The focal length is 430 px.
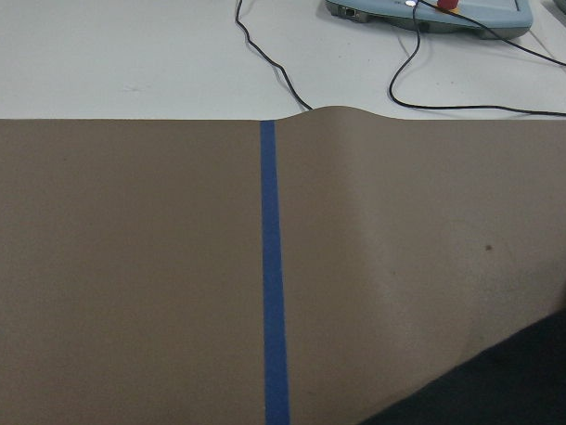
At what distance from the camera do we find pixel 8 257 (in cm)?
22.7

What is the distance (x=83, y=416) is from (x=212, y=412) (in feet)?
0.173

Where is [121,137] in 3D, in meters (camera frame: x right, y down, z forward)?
(-0.109, -0.050, 0.293)

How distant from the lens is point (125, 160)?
278 mm

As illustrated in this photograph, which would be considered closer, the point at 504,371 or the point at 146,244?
the point at 504,371

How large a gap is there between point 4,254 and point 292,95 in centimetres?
36.9

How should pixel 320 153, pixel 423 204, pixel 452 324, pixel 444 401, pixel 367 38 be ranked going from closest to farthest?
pixel 444 401 → pixel 452 324 → pixel 423 204 → pixel 320 153 → pixel 367 38

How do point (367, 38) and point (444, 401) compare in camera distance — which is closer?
point (444, 401)

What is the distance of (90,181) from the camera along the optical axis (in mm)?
266

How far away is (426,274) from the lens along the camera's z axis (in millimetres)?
227

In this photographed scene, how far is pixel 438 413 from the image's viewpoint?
176 mm

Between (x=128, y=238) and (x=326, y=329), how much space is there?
0.118 m

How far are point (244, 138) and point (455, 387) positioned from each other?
19.6cm

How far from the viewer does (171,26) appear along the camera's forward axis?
24.26 inches

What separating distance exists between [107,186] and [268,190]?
3.84 inches

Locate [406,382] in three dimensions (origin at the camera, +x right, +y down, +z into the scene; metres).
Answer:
(0.055, 0.075, 0.188)

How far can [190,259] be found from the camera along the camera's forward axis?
0.229 m

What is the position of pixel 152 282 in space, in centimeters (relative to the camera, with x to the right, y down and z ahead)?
(-6.6, 3.6, 21.9)

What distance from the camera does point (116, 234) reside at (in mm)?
239

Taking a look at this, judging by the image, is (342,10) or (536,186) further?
(342,10)

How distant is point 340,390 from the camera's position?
185 mm

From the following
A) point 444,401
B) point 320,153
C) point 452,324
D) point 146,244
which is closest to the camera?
point 444,401

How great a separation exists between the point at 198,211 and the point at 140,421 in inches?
4.55
